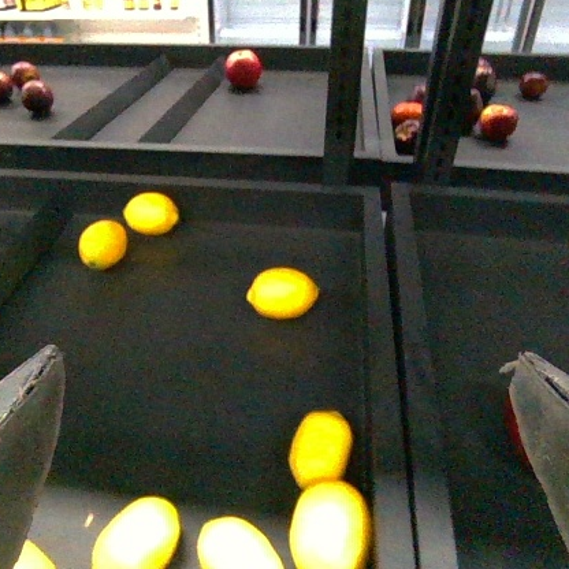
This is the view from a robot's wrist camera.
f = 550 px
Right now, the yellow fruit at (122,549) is four hundred sixteen millimetres from the gripper tips.
